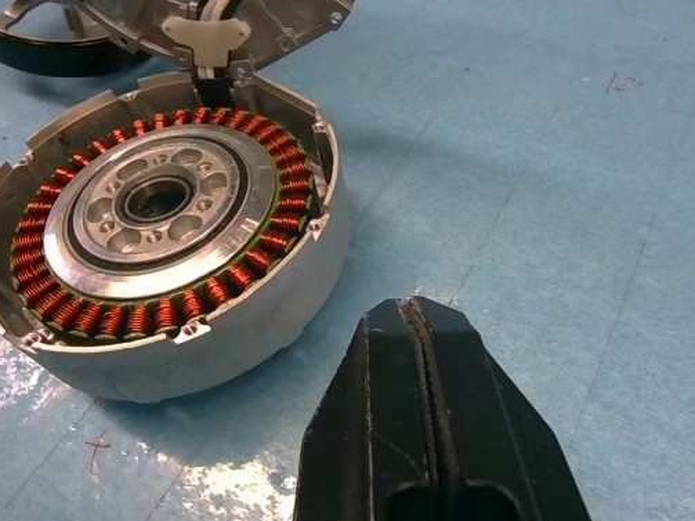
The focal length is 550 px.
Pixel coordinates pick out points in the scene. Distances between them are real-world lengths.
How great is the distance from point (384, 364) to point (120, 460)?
0.095 metres

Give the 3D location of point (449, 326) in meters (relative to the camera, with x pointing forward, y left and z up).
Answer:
(0.084, -0.016, -0.010)

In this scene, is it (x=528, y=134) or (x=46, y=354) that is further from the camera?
(x=528, y=134)

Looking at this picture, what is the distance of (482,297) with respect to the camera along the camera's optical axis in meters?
0.150

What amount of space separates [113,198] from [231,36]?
0.187 ft

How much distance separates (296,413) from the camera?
13.8cm

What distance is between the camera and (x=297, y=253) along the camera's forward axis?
12.1cm

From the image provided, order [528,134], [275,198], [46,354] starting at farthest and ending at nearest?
[528,134]
[275,198]
[46,354]

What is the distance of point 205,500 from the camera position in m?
0.128

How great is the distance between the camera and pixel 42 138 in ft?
0.530

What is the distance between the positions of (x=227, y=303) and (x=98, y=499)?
0.204 ft

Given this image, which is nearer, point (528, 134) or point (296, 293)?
point (296, 293)

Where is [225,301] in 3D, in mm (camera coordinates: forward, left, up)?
(125, 28, -9)

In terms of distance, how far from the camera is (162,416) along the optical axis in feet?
0.467

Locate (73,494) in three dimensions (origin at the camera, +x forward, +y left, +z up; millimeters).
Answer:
(133, 67, -57)

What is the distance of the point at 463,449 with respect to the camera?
63 mm

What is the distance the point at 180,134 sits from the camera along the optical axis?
0.530ft

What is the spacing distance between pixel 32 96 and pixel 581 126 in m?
0.227

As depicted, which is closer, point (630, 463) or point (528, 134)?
point (630, 463)

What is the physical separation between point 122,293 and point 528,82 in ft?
0.518

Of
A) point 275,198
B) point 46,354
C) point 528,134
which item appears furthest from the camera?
point 528,134

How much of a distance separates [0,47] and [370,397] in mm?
239

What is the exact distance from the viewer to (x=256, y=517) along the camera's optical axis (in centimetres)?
12.5
